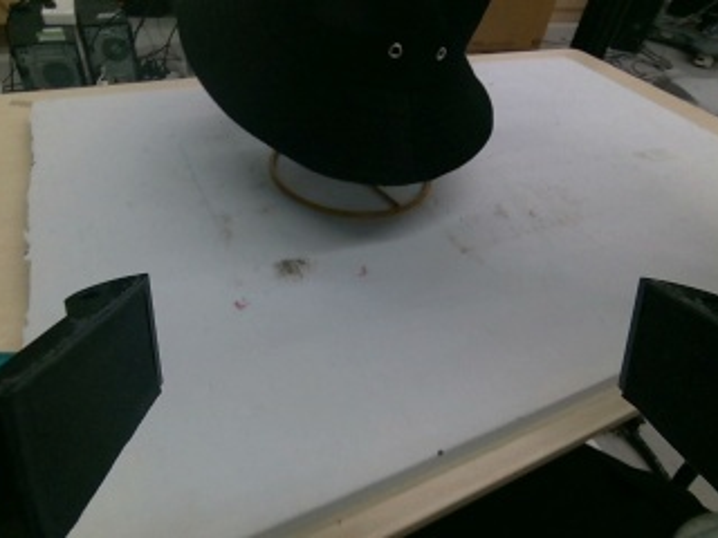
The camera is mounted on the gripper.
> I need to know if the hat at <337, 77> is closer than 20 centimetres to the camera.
No.
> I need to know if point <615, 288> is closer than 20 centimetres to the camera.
No.
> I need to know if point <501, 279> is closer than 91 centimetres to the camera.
Yes.
